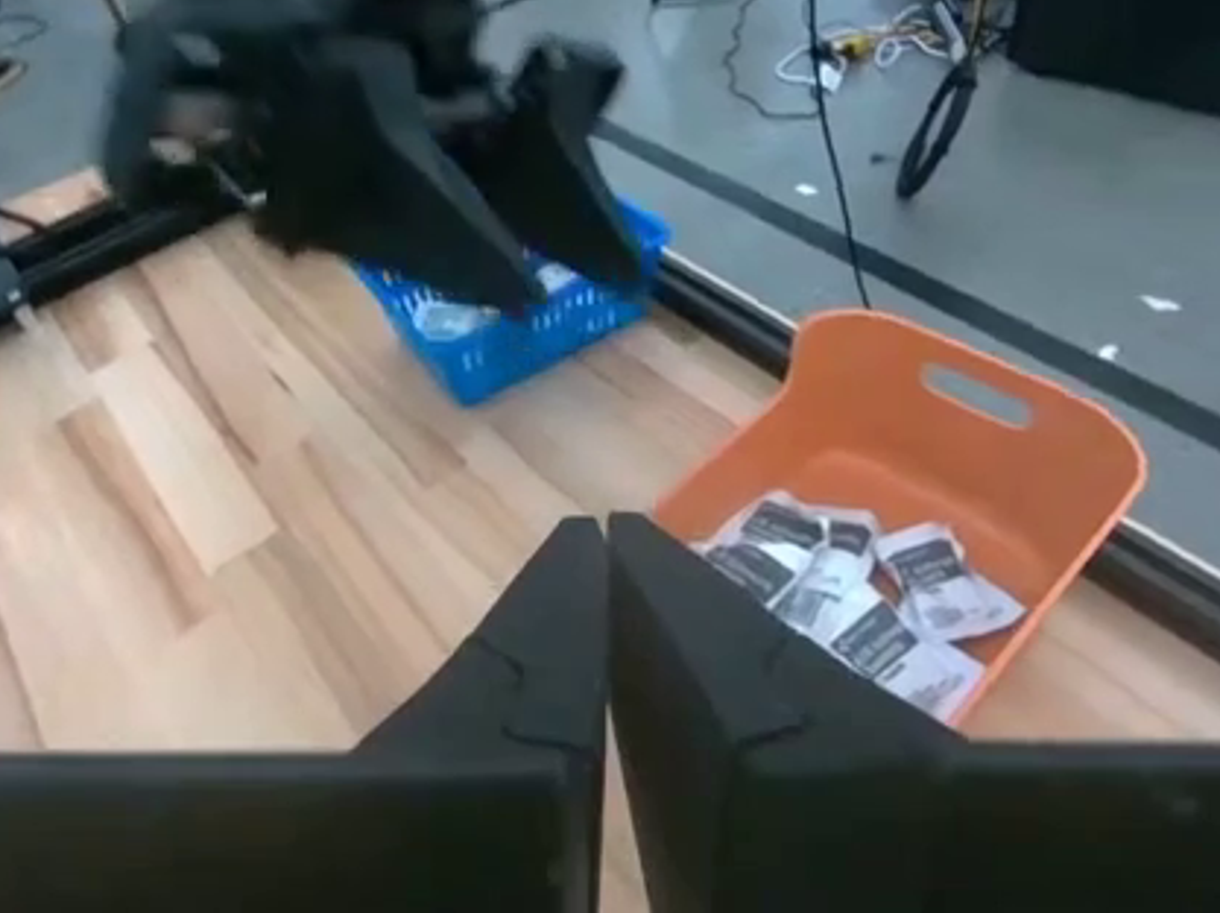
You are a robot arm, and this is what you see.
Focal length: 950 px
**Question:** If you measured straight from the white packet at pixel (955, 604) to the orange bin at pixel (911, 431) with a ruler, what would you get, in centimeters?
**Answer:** Straight line: 8.0 cm.

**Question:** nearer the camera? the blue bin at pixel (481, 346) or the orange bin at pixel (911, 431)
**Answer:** The nearer one is the orange bin.

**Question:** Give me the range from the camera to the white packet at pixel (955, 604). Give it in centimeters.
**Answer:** Looks like 38.2 cm.

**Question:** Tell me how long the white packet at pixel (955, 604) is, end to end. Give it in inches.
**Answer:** Roughly 2.1 in at its longest.

